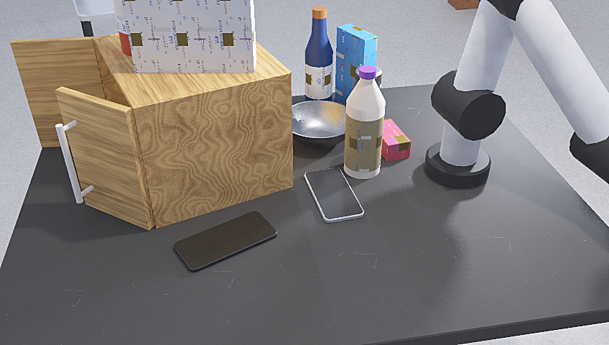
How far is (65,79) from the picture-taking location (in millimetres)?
1124

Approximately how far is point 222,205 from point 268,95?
215 mm

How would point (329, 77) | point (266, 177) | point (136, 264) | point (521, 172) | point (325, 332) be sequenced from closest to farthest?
1. point (325, 332)
2. point (136, 264)
3. point (266, 177)
4. point (521, 172)
5. point (329, 77)

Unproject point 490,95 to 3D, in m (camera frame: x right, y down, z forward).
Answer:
(0.309, -0.129, 0.988)

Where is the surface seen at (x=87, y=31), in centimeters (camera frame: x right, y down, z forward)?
(-88.8, -57.6, 243.6)

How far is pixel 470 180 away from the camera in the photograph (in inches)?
42.17

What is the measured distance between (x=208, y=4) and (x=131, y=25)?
12.6 cm

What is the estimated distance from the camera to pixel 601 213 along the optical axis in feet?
6.773

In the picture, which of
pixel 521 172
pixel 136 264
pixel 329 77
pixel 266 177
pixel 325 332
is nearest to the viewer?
pixel 325 332

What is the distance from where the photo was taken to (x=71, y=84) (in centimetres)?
113.0

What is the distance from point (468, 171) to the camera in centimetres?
106.8

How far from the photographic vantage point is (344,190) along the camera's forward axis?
1069 millimetres

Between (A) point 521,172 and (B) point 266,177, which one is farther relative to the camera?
(A) point 521,172

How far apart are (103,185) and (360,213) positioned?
433 millimetres

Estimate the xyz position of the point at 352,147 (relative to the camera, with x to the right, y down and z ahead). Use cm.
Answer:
(8.8, -4.5, 108.0)

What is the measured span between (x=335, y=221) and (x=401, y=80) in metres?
2.039

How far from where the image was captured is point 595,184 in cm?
220.8

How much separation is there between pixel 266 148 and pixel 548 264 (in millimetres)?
489

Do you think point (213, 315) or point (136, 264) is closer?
point (213, 315)

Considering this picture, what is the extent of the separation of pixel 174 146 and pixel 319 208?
0.887 ft

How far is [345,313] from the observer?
2.758 ft

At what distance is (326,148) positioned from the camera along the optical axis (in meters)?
1.199

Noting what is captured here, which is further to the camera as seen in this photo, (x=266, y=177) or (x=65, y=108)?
(x=266, y=177)
